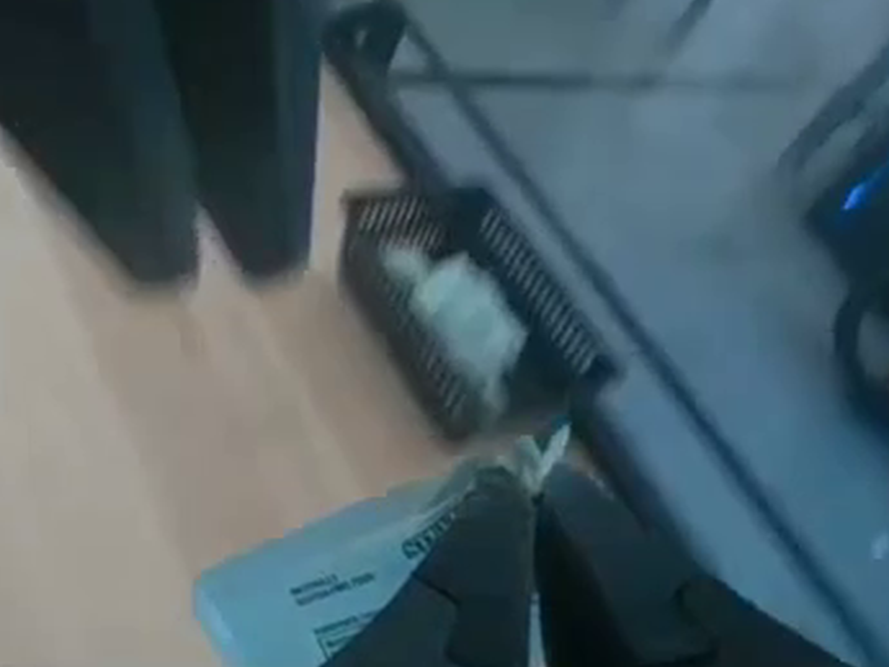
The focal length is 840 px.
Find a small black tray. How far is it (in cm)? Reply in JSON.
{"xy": [447, 225], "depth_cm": 52.4}
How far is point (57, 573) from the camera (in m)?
0.33
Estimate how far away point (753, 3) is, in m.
3.17
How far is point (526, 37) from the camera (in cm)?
275.3
